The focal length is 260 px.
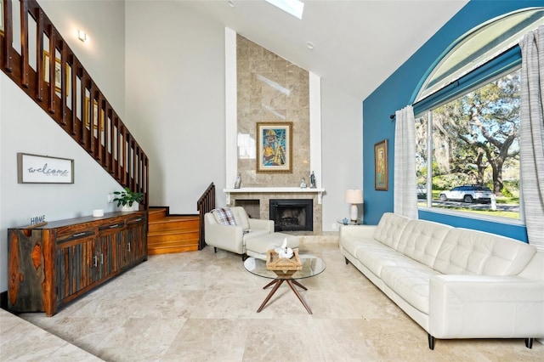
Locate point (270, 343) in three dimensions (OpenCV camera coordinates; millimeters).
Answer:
(-10, 1254, 2008)

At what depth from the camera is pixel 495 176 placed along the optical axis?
2586 mm

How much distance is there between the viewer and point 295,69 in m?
5.94

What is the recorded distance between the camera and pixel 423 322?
2.04 meters

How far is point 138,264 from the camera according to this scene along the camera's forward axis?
3982mm

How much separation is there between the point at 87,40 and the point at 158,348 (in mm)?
5457

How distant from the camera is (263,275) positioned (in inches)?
105

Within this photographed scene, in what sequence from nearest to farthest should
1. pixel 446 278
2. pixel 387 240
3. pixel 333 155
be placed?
1. pixel 446 278
2. pixel 387 240
3. pixel 333 155

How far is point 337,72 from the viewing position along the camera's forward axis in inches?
205

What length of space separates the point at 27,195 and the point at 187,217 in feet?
10.1

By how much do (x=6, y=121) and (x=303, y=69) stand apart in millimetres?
5110

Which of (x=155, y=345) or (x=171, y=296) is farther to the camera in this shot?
(x=171, y=296)

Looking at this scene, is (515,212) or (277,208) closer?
(515,212)

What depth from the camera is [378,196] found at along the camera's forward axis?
16.4 feet

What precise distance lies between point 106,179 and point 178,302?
2.41 metres

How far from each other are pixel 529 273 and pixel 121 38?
7635 millimetres

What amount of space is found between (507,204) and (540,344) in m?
1.14

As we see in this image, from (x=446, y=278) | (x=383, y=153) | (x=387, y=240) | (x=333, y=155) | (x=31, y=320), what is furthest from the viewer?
(x=333, y=155)

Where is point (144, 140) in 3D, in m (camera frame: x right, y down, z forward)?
(-2.95, -0.93, 6.01)

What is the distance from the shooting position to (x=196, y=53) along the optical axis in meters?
6.02

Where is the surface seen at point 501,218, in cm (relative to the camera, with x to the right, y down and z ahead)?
(216, 36, 246)

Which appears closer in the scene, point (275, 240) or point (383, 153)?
point (275, 240)

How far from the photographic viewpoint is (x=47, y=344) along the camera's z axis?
1860 mm
